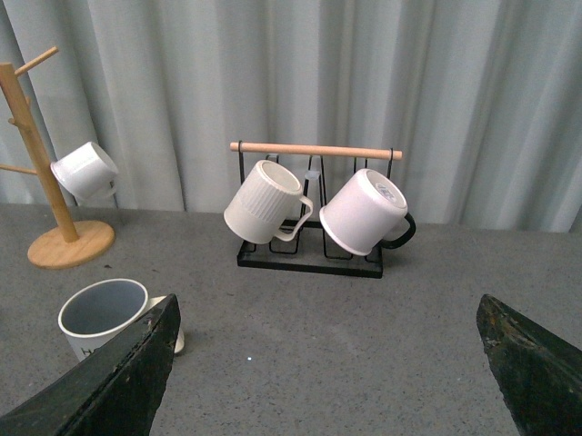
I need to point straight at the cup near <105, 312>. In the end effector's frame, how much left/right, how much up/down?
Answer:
left: 21.0 cm; down: 21.0 cm
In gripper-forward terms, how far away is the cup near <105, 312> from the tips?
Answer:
21.2 cm
